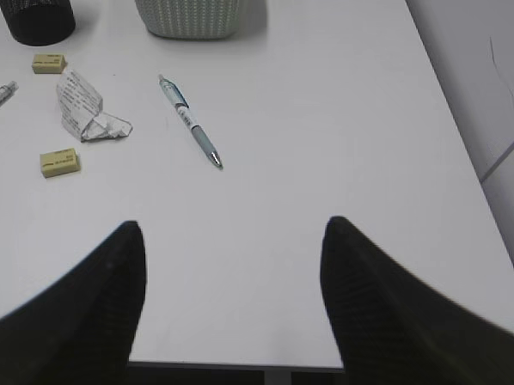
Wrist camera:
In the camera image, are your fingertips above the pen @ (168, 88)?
no

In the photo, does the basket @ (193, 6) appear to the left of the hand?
yes

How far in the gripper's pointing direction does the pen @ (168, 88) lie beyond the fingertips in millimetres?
374 mm

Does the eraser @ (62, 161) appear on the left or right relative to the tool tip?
left

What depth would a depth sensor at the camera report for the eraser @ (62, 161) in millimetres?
399 mm

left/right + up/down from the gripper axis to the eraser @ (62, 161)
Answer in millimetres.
159 mm to the left, 91 mm down

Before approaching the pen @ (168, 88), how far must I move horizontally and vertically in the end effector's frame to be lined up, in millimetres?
70 mm to the left, 48 mm down

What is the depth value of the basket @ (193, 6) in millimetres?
492 mm

